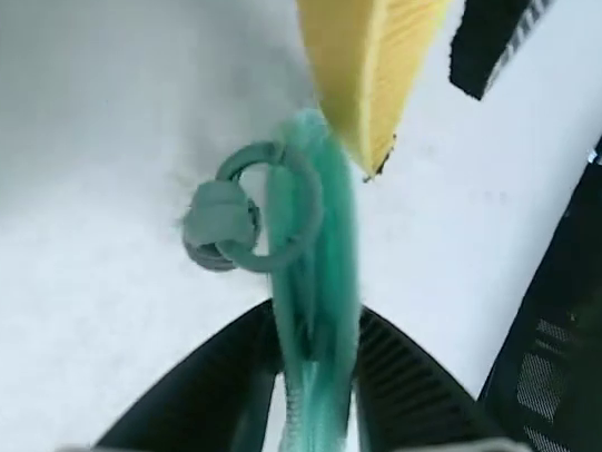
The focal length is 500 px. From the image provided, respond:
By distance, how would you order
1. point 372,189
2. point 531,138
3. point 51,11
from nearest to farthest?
point 51,11 < point 372,189 < point 531,138

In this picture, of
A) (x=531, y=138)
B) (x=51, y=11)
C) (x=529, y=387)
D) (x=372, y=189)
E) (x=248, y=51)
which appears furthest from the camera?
(x=529, y=387)

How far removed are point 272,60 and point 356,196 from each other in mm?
109

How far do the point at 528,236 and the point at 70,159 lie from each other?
43.3 centimetres

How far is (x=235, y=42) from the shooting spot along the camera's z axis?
24.7cm

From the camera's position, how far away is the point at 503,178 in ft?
1.439

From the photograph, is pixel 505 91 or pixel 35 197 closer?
pixel 35 197

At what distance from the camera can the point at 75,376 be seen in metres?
0.249

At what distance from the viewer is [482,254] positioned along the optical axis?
456 mm

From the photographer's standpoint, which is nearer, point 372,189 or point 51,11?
point 51,11

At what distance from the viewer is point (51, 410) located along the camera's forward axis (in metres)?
0.246

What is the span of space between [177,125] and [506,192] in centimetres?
32.2

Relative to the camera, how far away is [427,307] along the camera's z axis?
42.6 centimetres

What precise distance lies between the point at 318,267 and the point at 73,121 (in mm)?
145

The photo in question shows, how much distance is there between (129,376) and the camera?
0.877ft

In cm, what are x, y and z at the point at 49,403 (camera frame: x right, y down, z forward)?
(-11.9, 8.5, 24.5)

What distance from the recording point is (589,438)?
0.502 m

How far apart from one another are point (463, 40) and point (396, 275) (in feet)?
0.900

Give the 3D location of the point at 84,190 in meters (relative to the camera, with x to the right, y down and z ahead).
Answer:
(-0.094, -0.015, 0.226)

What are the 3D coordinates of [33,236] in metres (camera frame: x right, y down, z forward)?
(-0.112, 0.005, 0.219)

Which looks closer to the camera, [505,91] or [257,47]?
[257,47]

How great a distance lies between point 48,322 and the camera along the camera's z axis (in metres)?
0.234

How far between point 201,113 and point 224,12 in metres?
0.046
